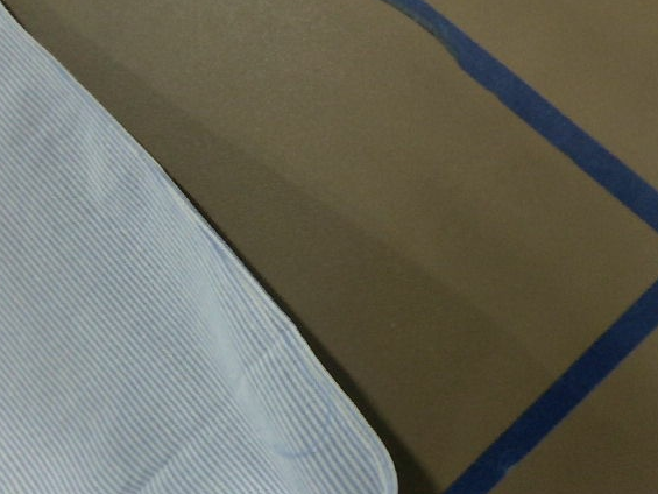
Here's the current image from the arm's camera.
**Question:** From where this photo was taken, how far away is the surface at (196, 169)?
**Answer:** 21.0 centimeters

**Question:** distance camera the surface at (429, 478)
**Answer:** 18.3 centimeters

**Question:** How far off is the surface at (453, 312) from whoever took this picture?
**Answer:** 18.5 centimeters

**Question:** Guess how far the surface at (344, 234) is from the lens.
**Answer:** 19.5 centimeters

